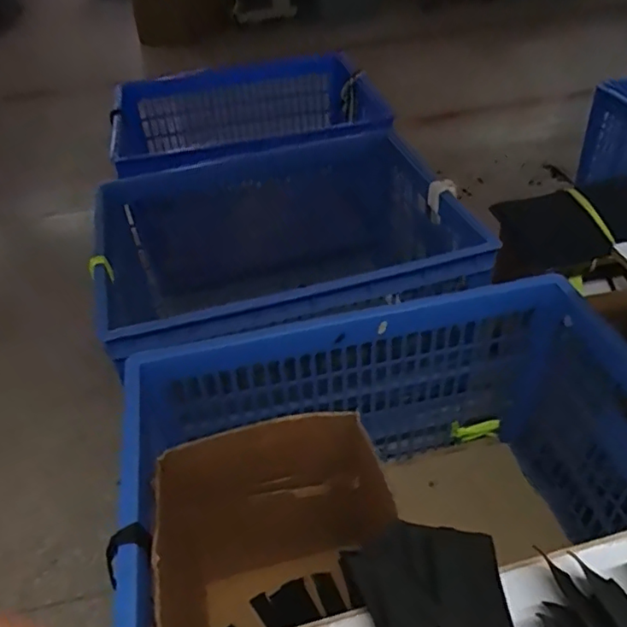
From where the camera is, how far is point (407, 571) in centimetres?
41.6

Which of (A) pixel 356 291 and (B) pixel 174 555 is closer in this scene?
(B) pixel 174 555

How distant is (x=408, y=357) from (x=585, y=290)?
0.481 meters

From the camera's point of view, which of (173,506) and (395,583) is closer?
(395,583)

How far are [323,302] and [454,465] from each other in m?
0.503

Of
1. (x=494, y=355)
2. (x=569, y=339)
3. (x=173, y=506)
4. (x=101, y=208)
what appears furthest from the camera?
(x=101, y=208)

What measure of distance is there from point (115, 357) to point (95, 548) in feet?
1.477

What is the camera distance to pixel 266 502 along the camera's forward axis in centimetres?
104.1

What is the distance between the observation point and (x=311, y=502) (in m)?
1.065

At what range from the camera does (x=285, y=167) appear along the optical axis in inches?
64.44

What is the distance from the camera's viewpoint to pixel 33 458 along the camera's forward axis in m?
1.568

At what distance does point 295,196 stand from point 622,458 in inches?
44.32

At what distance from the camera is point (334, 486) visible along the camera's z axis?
3.423ft

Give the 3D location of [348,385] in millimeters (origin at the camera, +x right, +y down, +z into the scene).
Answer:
(70, 143, 1148)

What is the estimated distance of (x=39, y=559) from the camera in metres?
1.212

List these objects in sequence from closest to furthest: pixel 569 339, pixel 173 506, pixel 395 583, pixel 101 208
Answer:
pixel 395 583 < pixel 173 506 < pixel 569 339 < pixel 101 208

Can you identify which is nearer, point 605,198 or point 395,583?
point 395,583

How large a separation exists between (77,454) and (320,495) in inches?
31.72

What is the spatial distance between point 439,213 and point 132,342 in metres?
0.758

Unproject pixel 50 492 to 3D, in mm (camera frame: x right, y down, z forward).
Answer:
(-706, 481, 1563)

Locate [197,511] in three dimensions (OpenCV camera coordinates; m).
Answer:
(-0.200, 0.342, 1.006)

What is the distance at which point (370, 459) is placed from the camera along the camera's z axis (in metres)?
0.999

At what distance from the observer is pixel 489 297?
1.080 meters
